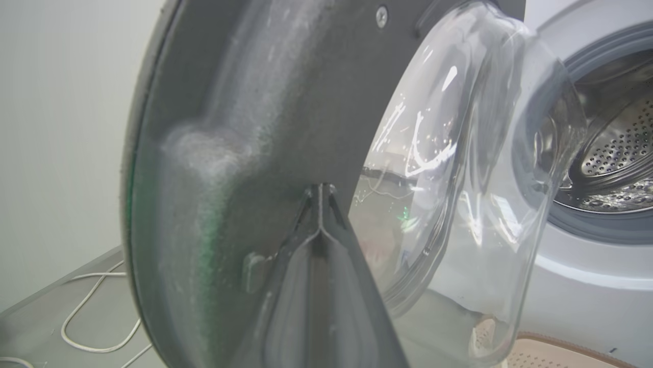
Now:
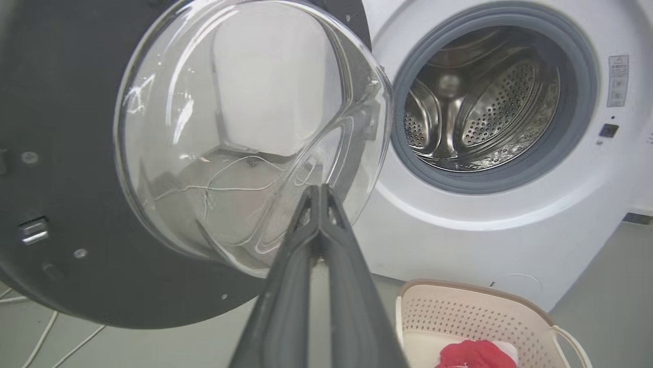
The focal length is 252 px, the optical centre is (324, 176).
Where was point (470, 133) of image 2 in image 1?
[592, 161]
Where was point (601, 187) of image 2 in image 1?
out of view
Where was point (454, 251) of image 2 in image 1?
[570, 304]
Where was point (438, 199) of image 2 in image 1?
[559, 243]
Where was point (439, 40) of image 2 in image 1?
[593, 61]
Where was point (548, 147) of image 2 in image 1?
out of view
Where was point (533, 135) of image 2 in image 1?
out of view
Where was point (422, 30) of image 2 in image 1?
[571, 50]
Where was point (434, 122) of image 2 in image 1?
[548, 145]
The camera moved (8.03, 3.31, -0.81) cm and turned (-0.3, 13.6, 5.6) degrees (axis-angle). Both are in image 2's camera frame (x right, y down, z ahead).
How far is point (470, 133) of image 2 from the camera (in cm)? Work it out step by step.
Same point in image 1: (592, 161)
Lens distortion: too large to triangulate
Estimated depth ≈ 82.7 cm
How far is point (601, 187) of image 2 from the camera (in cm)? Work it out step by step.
Same point in image 1: out of view, so can't triangulate
Estimated depth ≈ 43.1 cm
